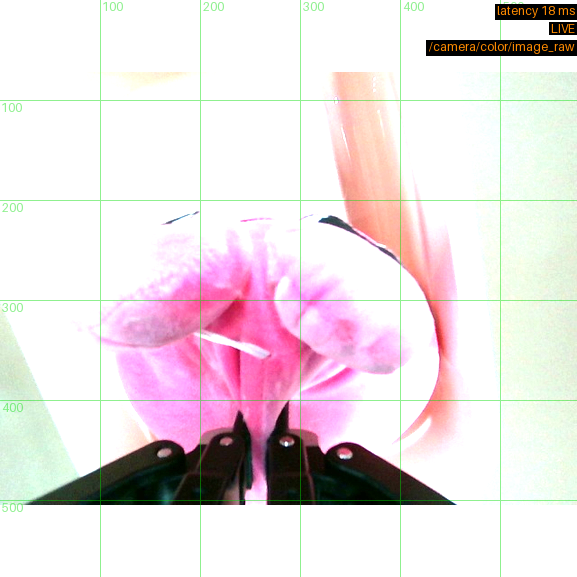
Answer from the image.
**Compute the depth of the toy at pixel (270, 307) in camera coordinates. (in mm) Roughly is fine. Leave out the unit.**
147

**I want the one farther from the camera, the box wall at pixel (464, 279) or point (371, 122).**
point (371, 122)

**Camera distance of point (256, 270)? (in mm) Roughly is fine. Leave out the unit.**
152

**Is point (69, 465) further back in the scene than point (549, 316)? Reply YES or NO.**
YES

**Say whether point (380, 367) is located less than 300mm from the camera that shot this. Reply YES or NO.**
YES

